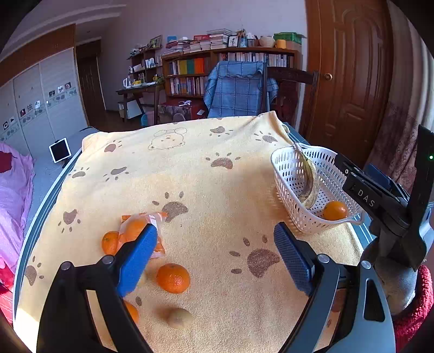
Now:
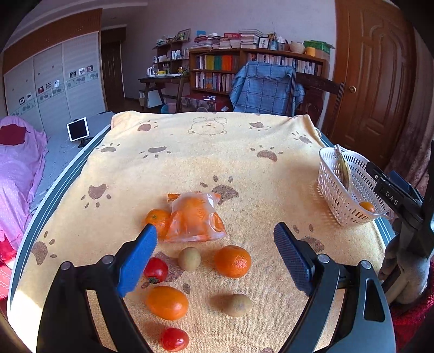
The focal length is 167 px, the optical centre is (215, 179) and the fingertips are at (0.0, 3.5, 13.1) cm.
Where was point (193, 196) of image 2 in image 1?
[137, 218]
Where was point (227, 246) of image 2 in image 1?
[166, 264]
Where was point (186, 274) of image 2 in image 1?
[138, 288]
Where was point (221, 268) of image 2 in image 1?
[161, 285]
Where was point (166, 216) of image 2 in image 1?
[116, 238]
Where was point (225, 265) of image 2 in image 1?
[163, 282]
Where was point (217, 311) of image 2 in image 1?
[164, 322]
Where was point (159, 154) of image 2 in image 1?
[118, 176]
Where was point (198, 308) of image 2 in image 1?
[149, 318]
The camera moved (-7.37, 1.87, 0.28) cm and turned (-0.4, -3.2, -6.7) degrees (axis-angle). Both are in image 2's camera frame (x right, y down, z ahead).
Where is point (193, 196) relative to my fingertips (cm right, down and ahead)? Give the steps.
Match in image 1: (137, 218)
Lens distortion: too large to triangulate
Depth by eye ≈ 20.6 cm
Right of the camera = (x - centre x) · depth / focal length = (193 - 215) · 20.6 / 167 = -2.7 cm
Down from the camera = (y - centre y) · depth / focal length = (196 - 179) · 20.6 / 167 = 2.1 cm
Offset = (right, down, depth) - fingertips = (-2.7, 2.1, 20.6) - (0.0, 3.5, 13.1) = (-2.7, -1.4, 7.5) cm
Is that point where the fingertips would close? no
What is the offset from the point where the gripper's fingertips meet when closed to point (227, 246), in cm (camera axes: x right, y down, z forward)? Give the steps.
Match in image 1: (166, 264)
Lens distortion: too large to triangulate
Depth by eye ≈ 17.5 cm
Right of the camera ≈ 1.3 cm
Down from the camera ≈ 7.5 cm
Offset = (right, down, depth) - fingertips = (1.3, 7.5, 17.5) - (0.0, 3.5, 13.1) = (1.3, 4.0, 4.4) cm
Is that point where the fingertips would close? no
